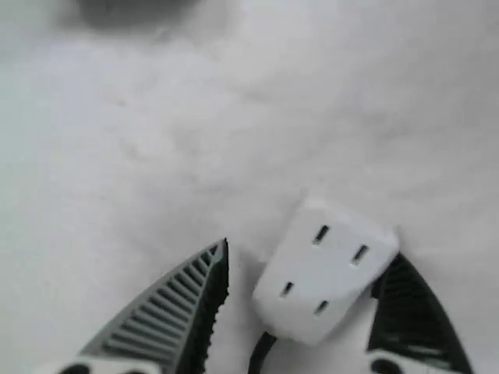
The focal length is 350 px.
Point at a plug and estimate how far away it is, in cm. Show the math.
Position in the image: (333, 252)
Endpoints: (276, 250), (357, 296)
Span in pixels = √((357 − 276)² + (296 − 250)²) = 93 px
Real span ≈ 2.7 cm
Distance = focal length × real span / span in pixels = 350 × 2.7 / 93 = 10.2 cm
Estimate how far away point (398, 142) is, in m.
0.104
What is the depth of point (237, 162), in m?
0.120
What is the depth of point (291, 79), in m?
0.106
